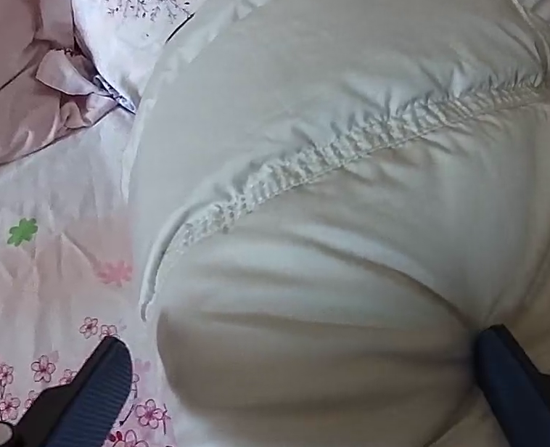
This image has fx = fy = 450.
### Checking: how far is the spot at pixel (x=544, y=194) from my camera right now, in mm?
~110 millimetres.

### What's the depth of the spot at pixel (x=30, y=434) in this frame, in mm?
~72 millimetres.

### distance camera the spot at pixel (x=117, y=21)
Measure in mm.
~294 millimetres.

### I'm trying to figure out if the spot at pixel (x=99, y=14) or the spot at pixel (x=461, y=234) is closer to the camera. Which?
The spot at pixel (x=461, y=234).

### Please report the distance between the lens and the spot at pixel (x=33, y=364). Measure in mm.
~197 millimetres.

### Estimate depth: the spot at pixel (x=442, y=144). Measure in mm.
~109 millimetres.

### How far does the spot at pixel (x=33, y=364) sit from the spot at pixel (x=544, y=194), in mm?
~231 millimetres.

